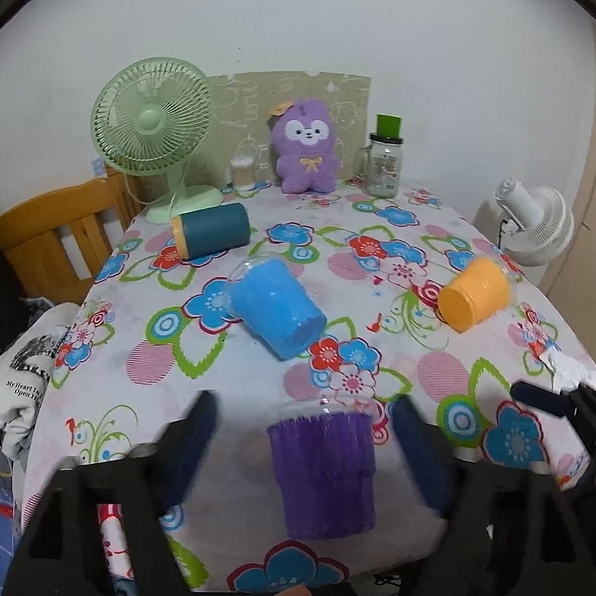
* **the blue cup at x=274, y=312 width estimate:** 6.2 centimetres
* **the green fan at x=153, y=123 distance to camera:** 31.1 centimetres
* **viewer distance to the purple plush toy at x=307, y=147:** 50.0 centimetres
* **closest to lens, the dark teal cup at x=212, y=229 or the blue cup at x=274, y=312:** the blue cup
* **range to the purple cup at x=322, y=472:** 12.2 centimetres
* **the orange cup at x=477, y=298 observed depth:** 24.9 centimetres
